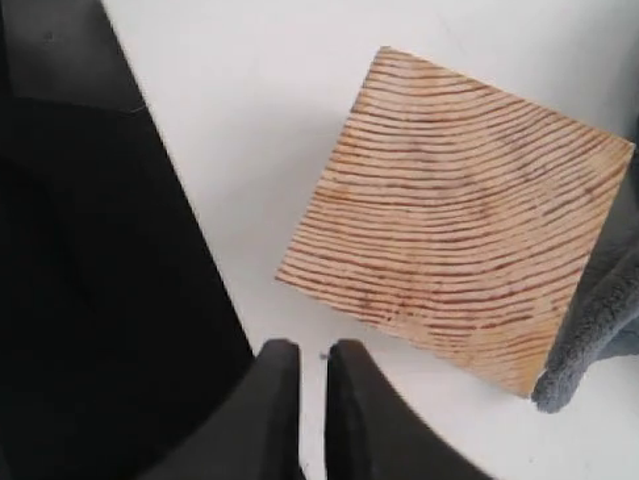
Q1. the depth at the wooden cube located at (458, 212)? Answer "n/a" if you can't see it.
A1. Approximately 0.186 meters

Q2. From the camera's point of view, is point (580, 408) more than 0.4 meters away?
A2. No

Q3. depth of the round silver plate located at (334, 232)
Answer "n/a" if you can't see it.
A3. n/a

